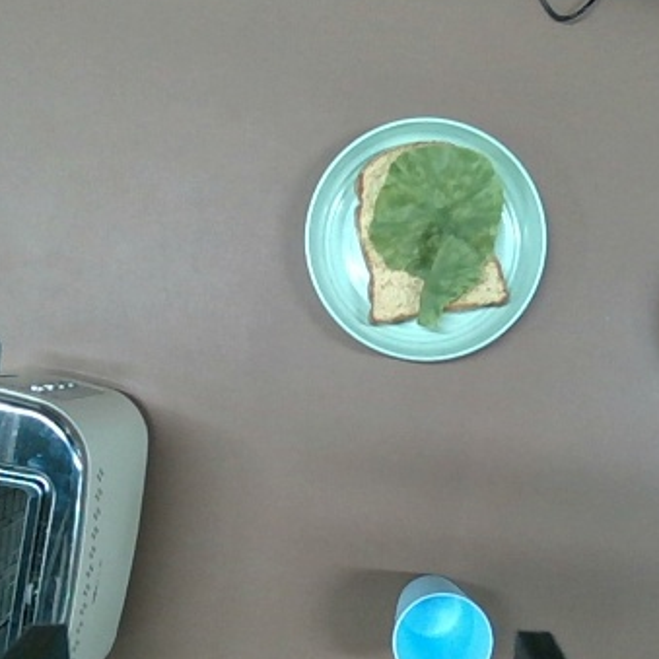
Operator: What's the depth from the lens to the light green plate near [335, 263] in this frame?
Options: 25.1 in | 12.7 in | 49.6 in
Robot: 25.1 in
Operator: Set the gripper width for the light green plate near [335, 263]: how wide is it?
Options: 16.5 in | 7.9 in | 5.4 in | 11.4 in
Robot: 7.9 in
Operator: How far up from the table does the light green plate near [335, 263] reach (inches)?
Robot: 0.7 in
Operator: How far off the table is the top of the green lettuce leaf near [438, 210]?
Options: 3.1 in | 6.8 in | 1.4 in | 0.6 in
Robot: 1.4 in
